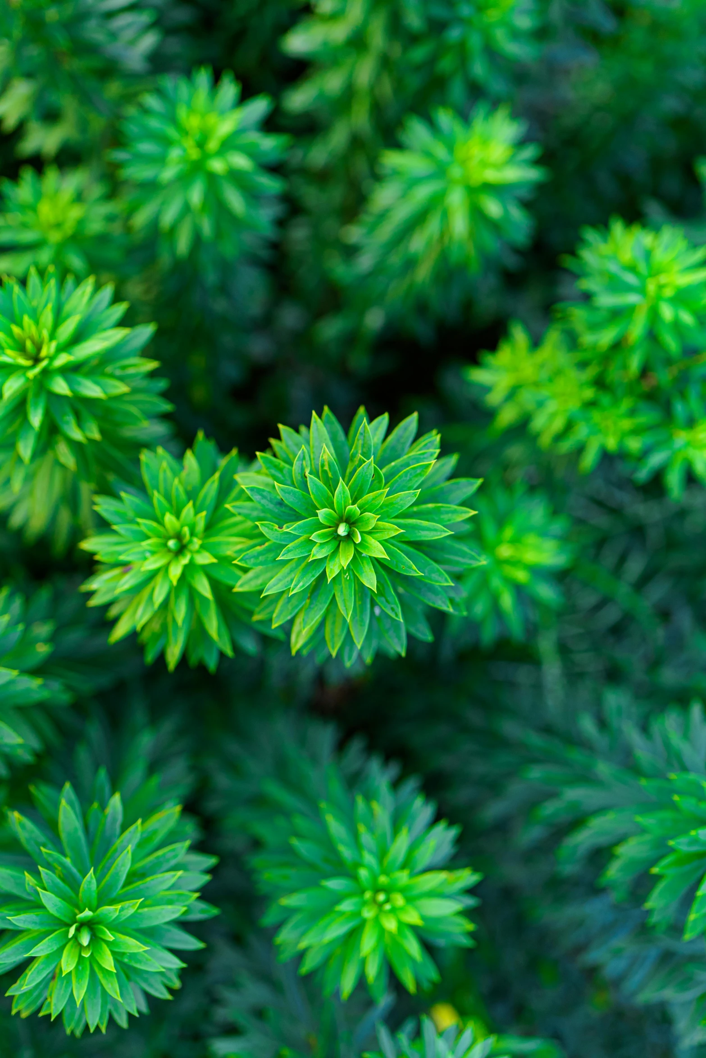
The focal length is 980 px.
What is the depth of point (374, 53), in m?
0.442
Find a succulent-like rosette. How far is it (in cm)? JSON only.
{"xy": [353, 535], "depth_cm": 29.6}
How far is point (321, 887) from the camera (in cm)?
34.8
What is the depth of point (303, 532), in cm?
29.2
